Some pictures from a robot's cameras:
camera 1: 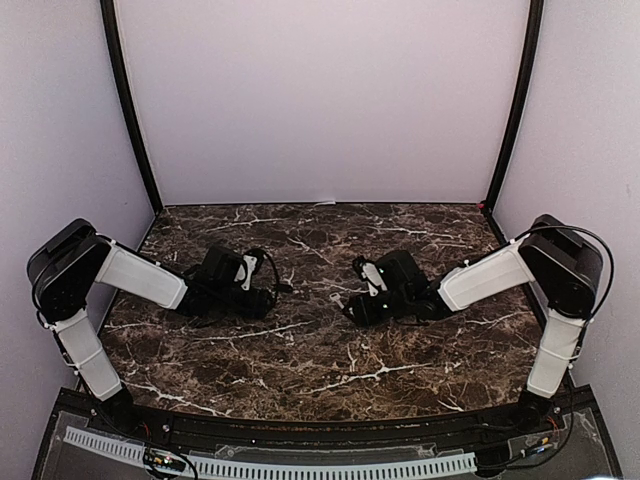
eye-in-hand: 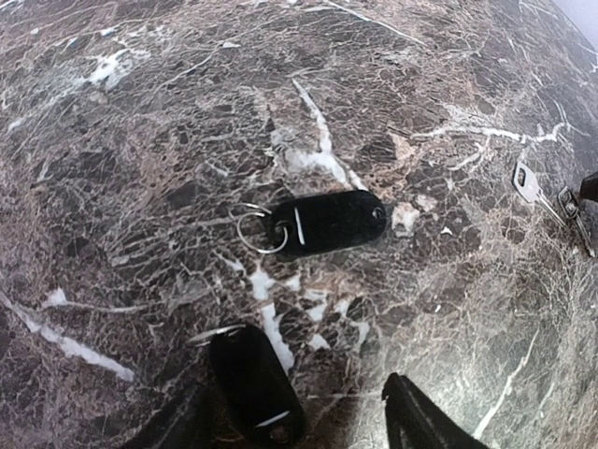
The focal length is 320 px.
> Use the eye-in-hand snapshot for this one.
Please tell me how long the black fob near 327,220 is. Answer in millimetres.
Approximately 60 millimeters
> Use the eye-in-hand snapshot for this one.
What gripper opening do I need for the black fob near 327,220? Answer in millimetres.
Approximately 22 millimeters
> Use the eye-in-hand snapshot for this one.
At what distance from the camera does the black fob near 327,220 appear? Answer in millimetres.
Approximately 121 millimeters
